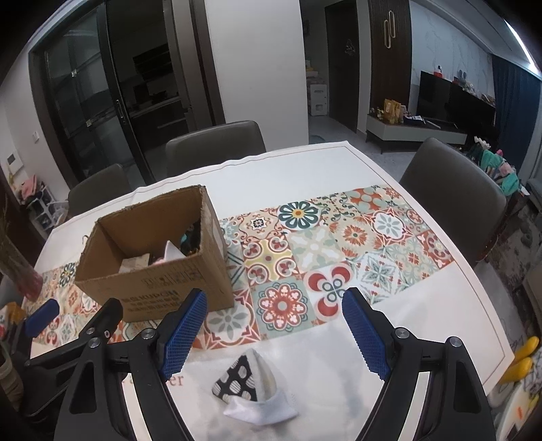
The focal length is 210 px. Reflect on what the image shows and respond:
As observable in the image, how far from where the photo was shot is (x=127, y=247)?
0.359 meters

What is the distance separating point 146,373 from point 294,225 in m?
0.411

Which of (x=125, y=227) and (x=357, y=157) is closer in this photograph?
(x=125, y=227)

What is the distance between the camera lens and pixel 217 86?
1090 mm

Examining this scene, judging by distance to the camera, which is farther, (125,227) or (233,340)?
(125,227)

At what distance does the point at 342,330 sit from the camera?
11.30 inches

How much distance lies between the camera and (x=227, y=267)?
1.278 feet

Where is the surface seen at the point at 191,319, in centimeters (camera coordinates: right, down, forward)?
(-4.3, 4.4, 9.6)

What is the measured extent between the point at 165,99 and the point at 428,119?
406.6cm

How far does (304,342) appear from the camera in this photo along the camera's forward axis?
282mm

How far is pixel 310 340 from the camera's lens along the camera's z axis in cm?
28.3

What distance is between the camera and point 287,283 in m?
0.356

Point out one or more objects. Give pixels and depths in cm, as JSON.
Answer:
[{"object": "tablecloth", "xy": [339, 390], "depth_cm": 22.4}]

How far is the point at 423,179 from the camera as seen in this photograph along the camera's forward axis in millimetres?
526

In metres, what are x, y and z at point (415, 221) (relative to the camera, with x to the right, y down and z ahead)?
(0.341, -0.031, 0.421)

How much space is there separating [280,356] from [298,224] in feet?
0.888

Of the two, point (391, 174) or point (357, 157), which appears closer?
point (357, 157)

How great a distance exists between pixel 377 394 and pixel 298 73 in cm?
161.3
